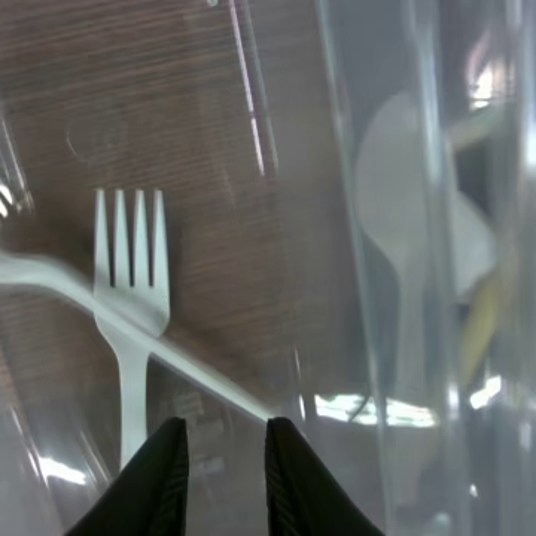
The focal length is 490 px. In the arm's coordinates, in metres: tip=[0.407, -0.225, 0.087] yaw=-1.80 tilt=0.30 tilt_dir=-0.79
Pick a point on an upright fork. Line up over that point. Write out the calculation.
Upright fork: at (130, 276)
Going straight down, the gripper lands at: (188, 307)
Offset right in the image ≈ -0.022 m
Offset up in the image ≈ 0.013 m
Image right, in the arm's axes = (cos(yaw), sin(yaw)) = (cos(-1.80), sin(-1.80)) = (-0.227, -0.974)
Image up, in the arm's axes = (-sin(yaw), cos(yaw)) = (0.974, -0.227)
Move = offset right × image right + offset up × image up = -0.022 × (-0.227, -0.974) + 0.013 × (0.974, -0.227) = (0.018, 0.018) m
Goal = tip + move = (0.407, -0.225) + (0.018, 0.018) = (0.425, -0.207) m
Length of the move = √(0.018² + 0.018²) = 0.025 m
Lined up before moving (within 0.02 m)? 0.025 ≥ 0.02, so no
